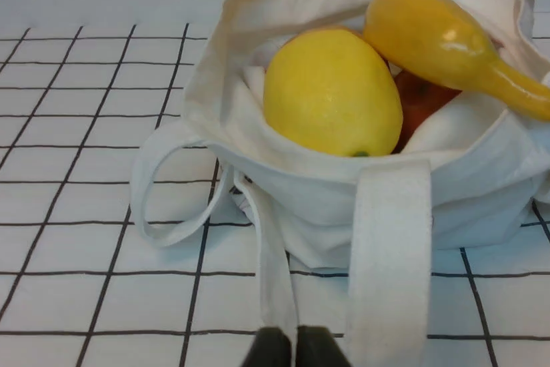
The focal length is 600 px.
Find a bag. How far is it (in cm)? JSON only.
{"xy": [388, 216], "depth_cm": 19.3}
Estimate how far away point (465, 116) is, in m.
0.28
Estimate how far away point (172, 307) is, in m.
0.30
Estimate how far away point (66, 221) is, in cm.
35.5
